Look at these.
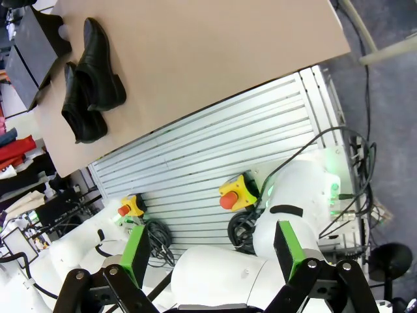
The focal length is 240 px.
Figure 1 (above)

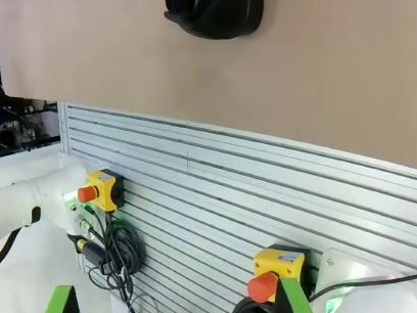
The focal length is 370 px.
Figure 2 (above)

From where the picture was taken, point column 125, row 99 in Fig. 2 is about 55.7 centimeters away.
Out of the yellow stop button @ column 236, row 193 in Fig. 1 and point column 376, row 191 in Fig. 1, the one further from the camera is point column 376, row 191 in Fig. 1.
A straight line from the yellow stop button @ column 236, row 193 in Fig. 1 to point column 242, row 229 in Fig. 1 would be 15.8 centimeters long.
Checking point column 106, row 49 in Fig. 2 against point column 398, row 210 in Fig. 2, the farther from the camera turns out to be point column 106, row 49 in Fig. 2.
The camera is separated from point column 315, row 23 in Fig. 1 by 30.5 centimeters.
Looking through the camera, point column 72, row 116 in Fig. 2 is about 96.8 centimeters away.
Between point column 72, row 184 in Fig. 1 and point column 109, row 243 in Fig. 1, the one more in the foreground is point column 109, row 243 in Fig. 1.
